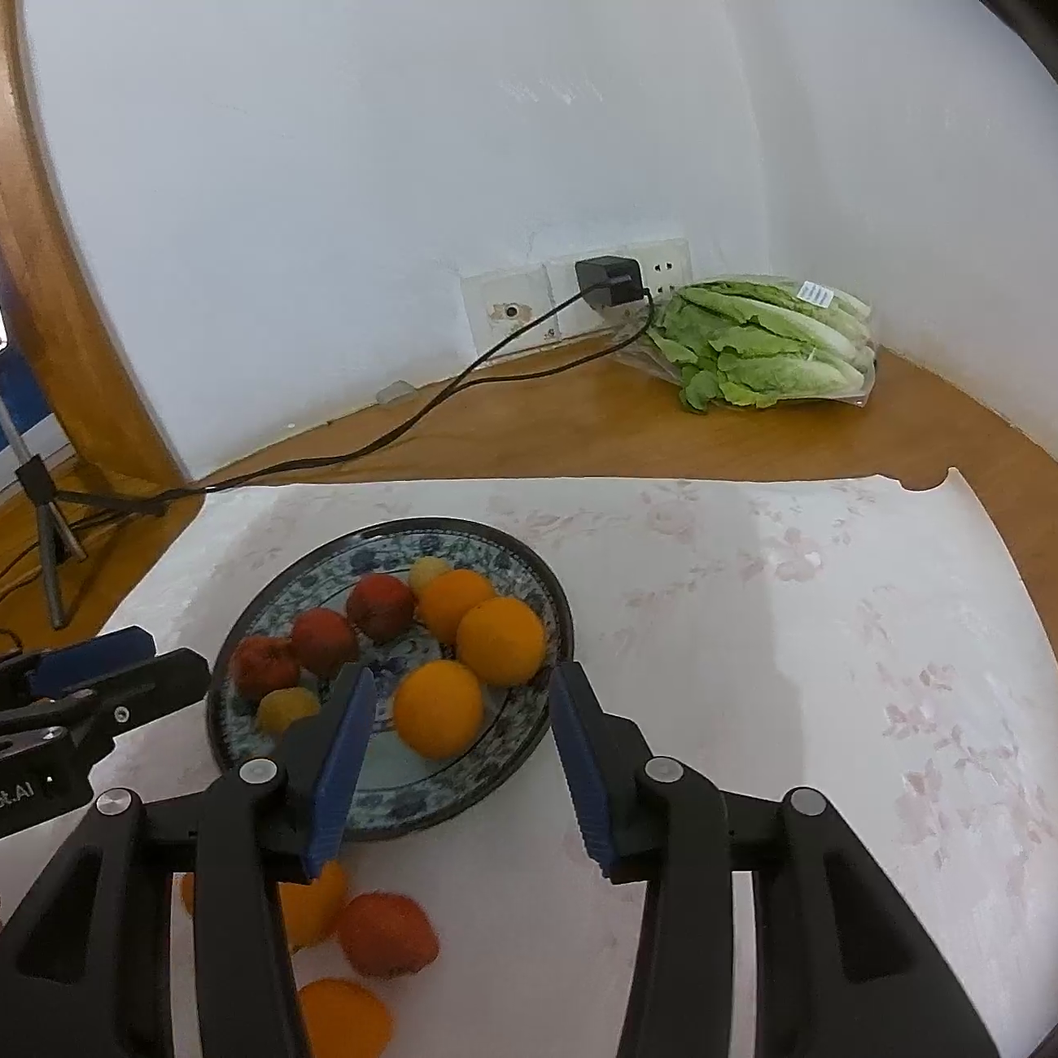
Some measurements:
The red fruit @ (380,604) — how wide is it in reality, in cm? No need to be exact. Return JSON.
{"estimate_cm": 3}
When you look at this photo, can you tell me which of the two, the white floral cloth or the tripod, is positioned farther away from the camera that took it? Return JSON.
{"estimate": "tripod"}
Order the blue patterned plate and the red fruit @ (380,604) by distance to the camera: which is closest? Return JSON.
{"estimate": "blue patterned plate"}
